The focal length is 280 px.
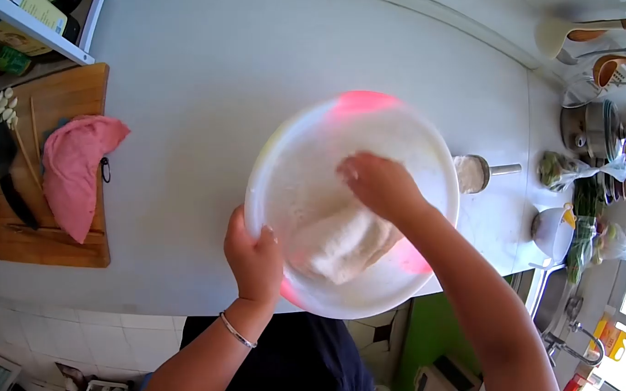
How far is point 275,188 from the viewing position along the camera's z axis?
42.9cm

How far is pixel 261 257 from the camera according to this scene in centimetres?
29.6

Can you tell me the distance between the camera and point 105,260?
1.143 ft

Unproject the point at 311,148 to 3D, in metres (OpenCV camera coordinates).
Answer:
(-0.003, -0.071, 0.427)

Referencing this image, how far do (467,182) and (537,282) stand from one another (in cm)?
55.9

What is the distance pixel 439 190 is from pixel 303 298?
0.854ft

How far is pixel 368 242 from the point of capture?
16.63 inches

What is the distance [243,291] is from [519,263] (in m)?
0.743

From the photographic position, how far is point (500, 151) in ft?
1.886

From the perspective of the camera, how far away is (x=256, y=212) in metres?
0.326

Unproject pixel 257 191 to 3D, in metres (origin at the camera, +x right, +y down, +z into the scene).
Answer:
(-0.064, -0.005, 0.323)

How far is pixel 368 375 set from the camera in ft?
1.354

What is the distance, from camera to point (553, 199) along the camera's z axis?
0.708m

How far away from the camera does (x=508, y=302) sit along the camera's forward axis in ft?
0.701

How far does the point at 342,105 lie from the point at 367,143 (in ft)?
0.291

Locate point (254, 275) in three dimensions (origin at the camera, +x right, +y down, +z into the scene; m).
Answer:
(-0.064, 0.086, 0.294)

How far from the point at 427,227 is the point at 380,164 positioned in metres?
0.098
